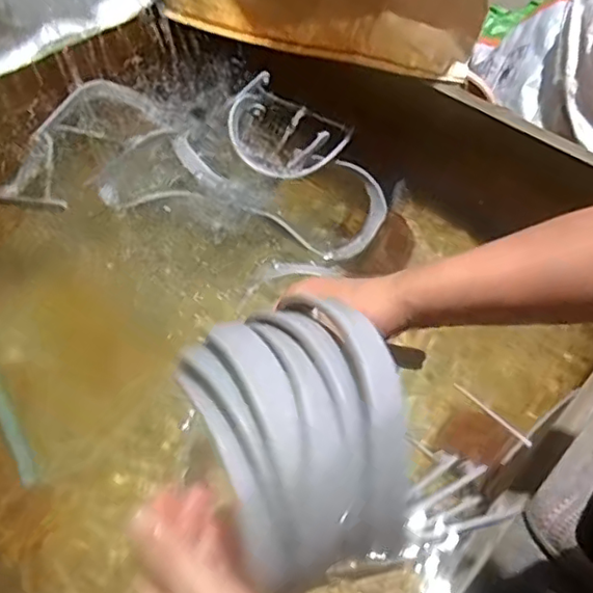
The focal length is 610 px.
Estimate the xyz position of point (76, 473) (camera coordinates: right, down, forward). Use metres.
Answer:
(-0.274, 0.220, 0.760)

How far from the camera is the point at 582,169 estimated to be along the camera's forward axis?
77.9 cm

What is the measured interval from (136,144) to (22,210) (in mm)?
192

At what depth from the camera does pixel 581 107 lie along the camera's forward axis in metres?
0.861

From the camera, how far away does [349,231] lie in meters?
0.898

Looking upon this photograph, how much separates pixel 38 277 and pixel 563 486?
0.739 m

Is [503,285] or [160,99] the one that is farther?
[160,99]

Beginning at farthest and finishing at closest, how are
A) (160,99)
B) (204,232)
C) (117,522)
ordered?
(160,99)
(204,232)
(117,522)

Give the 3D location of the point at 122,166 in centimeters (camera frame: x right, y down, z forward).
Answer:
(-25.3, -18.9, 89.0)

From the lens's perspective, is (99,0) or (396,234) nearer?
(396,234)

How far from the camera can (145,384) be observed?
778mm

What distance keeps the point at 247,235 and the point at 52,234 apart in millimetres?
259

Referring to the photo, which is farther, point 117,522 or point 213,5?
point 213,5

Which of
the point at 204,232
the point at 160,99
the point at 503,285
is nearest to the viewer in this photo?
the point at 503,285

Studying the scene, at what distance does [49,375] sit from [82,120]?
0.398 metres

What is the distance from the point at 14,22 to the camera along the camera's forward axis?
3.082 feet

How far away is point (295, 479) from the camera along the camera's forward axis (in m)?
0.311

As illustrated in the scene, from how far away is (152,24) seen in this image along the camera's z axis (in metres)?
1.010

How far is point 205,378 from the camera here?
1.121ft

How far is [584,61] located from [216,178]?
54.0 centimetres

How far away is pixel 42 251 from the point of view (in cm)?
78.5

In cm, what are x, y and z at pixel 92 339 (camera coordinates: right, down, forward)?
(-26.1, 5.4, 78.3)

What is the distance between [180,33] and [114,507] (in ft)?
2.426
